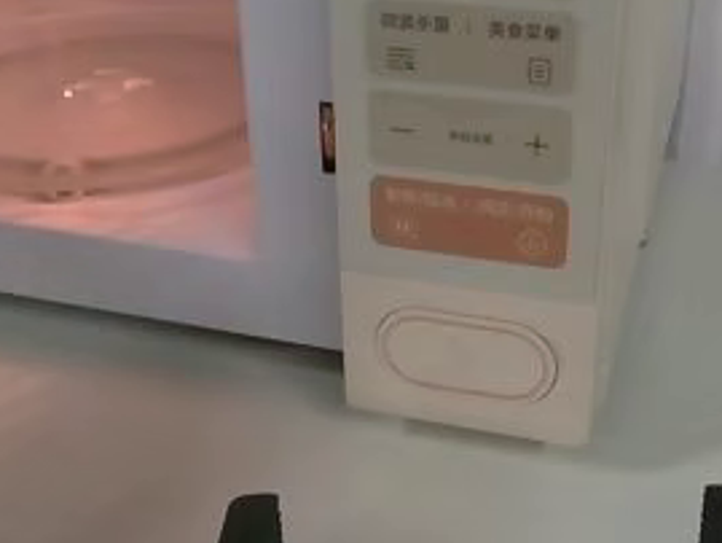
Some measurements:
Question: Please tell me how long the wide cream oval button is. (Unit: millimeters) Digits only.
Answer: 57

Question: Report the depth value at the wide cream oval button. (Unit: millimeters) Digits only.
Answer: 329

